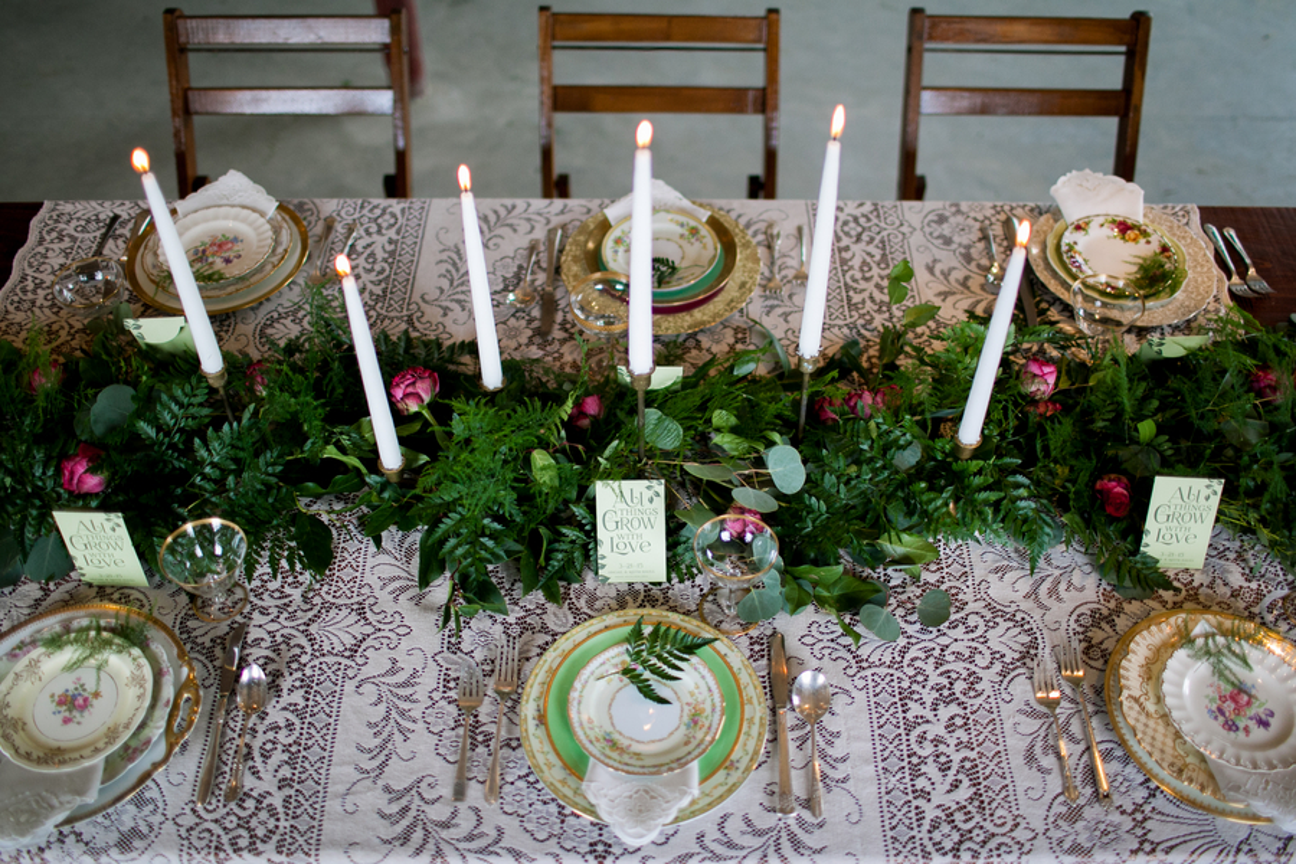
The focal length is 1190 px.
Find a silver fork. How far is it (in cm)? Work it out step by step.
Location: (503, 694)
Endpoints: (490, 802), (510, 637)
Size in pixels = √((510 - 490)² + (802 - 637)²) = 166 px
True size ≈ 18.3 cm
Distance from the camera = focal length · true size / size in pixels = 1190 · 18.3 / 166 = 131.2 cm
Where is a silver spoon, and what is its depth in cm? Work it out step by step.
Location: (812, 713)
Endpoints: (810, 670), (817, 818)
Size in pixels = √((817 - 810)² + (818 - 670)²) = 148 px
True size ≈ 16.1 cm
Distance from the camera = focal length · true size / size in pixels = 1190 · 16.1 / 148 = 129.5 cm
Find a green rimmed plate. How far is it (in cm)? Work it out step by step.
Location: (569, 753)
Endpoints: (523, 704), (768, 722)
Size in pixels = √((768 - 523)² + (722 - 704)²) = 246 px
True size ≈ 25.9 cm
Distance from the camera = focal length · true size / size in pixels = 1190 · 25.9 / 246 = 125.3 cm
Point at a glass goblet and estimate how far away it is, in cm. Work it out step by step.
Location: (732, 566)
Endpoints: (720, 631), (742, 516)
Size in pixels = √((742 - 720)² + (631 - 516)²) = 117 px
True size ≈ 13.1 cm
Distance from the camera = focal length · true size / size in pixels = 1190 · 13.1 / 117 = 133.2 cm
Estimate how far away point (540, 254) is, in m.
1.801
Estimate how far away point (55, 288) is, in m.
1.679
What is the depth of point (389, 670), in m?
1.326
